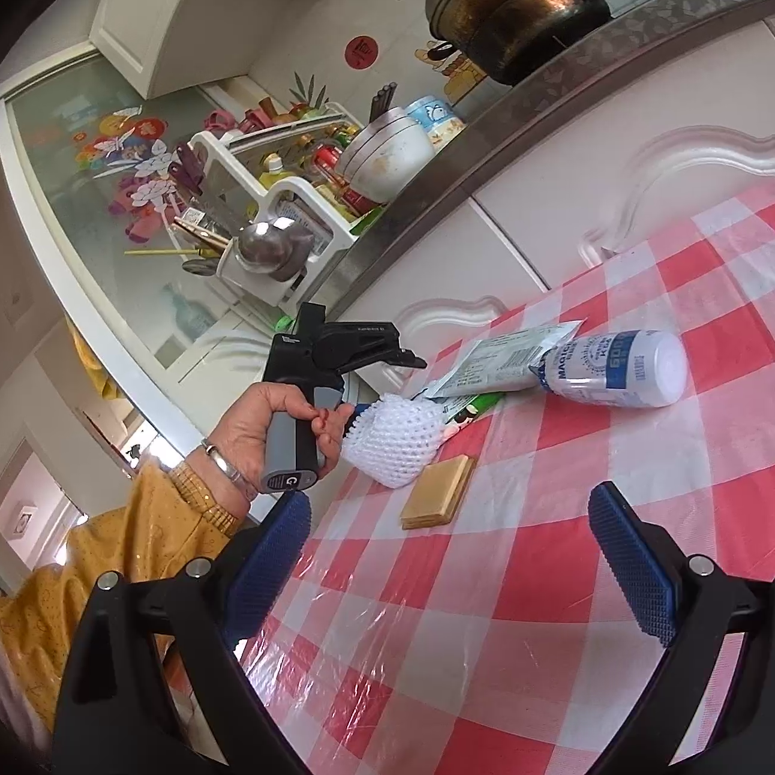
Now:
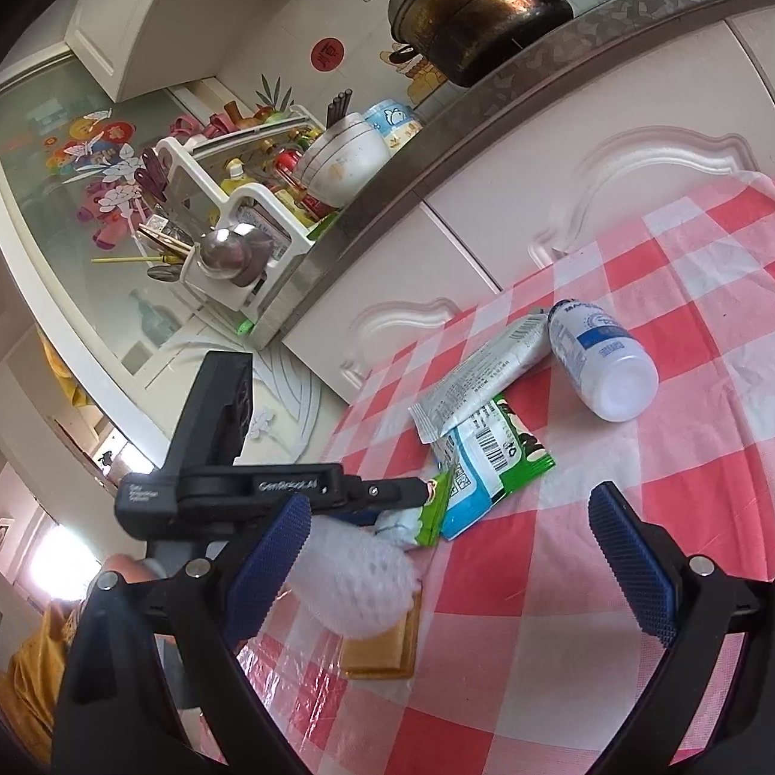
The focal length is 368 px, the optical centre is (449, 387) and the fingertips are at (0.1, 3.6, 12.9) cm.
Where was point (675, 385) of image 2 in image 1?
[740, 386]
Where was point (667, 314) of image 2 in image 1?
[727, 315]
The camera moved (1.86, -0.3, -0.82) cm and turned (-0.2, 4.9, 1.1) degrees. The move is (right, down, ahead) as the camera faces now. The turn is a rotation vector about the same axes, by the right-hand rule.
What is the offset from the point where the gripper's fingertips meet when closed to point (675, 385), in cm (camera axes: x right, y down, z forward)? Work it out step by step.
Same point in image 1: (740, 386)
Lens distortion: too large to triangulate
Depth by eye ≈ 16.4 cm
Right of the camera ≈ 11.6 cm
Down from the camera ≈ -0.1 cm
From the fingertips = (right, down, depth) − fingertips = (11.6, -0.1, 16.4) − (0.1, 3.6, 12.9) = (11.5, -3.7, 3.5) cm
Between the fingers? no
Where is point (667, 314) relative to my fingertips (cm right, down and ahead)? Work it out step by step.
Same point in image 1: (727, 315)
Lens distortion: too large to triangulate
Depth by eye ≈ 20.0 cm
Right of the camera ≈ 13.8 cm
Down from the camera ≈ -4.6 cm
From the fingertips = (right, down, depth) − fingertips = (13.8, -4.6, 20.0) − (0.1, 3.6, 12.9) = (13.7, -8.2, 7.1) cm
Between the fingers? no
